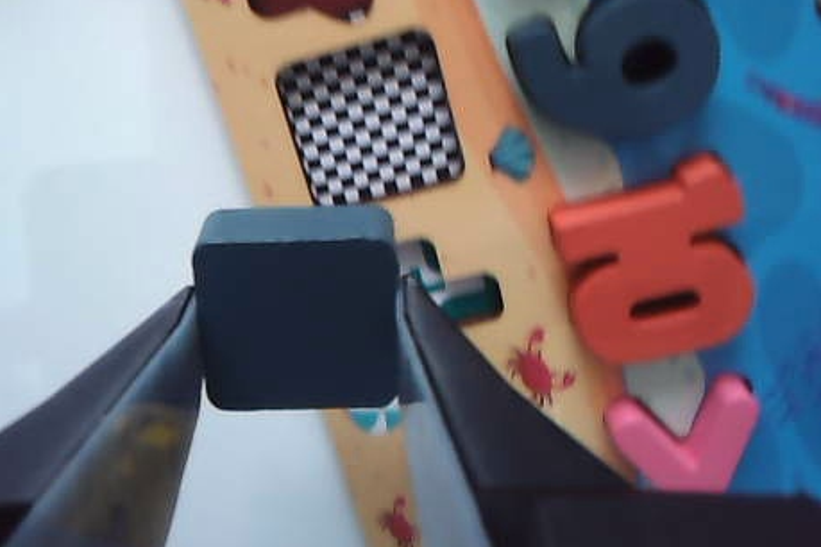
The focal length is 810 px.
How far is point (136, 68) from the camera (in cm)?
17.2
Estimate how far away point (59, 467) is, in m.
0.067
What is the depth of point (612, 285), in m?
0.174
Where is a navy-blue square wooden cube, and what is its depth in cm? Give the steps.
Location: (294, 285)
Opposite edges: (294, 207), (298, 407)
Size in pixels = √((298 - 294)² + (407 - 207)²) = 200 px
Real size ≈ 2.9 cm
Distance from the camera = focal length · real size / size in pixels = 810 · 2.9 / 200 = 11.7 cm
